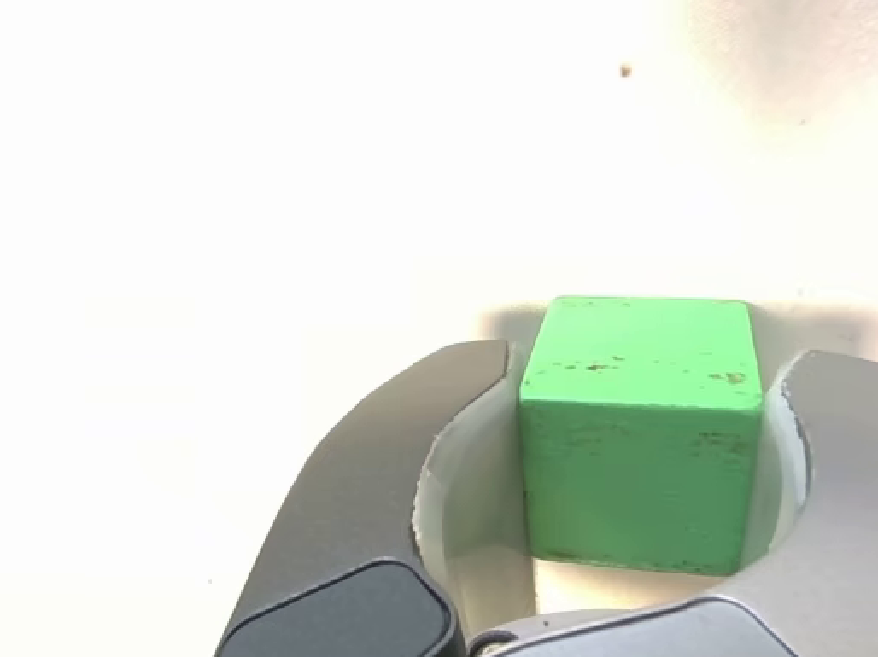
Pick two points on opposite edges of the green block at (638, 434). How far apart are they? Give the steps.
Real span ≈ 4.9 cm
Edge pixels: (629, 568), (648, 297)
Apparent span = √((648 - 629)² + (568 - 297)²) = 272 px
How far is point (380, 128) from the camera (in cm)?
11.9
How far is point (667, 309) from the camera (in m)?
0.12
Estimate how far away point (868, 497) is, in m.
0.07
